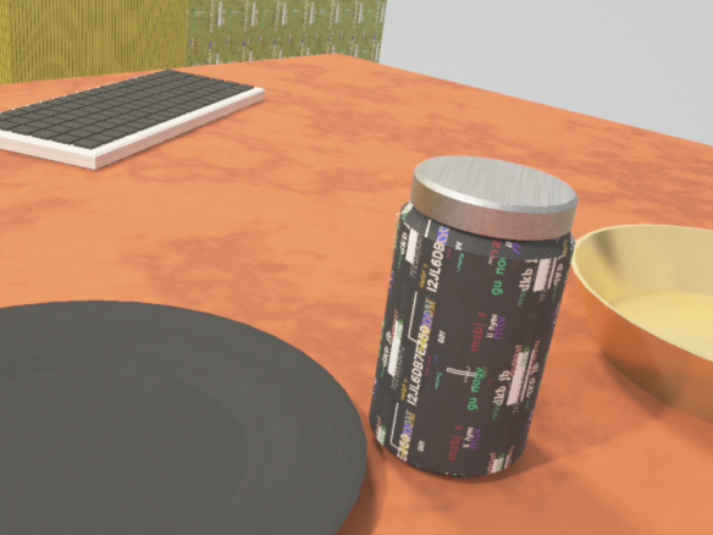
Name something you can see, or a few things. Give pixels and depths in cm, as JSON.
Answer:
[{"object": "keyboard", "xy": [110, 119], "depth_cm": 75.7}, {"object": "jar", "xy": [470, 313], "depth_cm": 31.6}, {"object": "plate", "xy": [117, 472], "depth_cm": 32.7}]

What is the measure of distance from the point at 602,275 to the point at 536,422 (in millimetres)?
176

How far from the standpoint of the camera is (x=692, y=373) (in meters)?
0.403

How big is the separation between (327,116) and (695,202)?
0.420 m

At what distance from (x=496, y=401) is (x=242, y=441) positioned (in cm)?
11.1

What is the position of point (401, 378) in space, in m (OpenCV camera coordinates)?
(0.019, 0.047, 0.343)

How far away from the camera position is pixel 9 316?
0.408m

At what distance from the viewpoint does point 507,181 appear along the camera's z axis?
1.089 ft

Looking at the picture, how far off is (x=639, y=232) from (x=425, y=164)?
0.960 feet

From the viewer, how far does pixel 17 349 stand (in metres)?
0.391

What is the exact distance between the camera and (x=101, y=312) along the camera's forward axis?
42.5cm

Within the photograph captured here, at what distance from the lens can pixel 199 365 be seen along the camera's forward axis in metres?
0.400

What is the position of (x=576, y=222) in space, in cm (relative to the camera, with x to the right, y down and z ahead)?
(19.5, -3.9, 71.0)

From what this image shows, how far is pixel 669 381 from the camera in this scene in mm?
421

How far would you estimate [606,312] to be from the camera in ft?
1.443
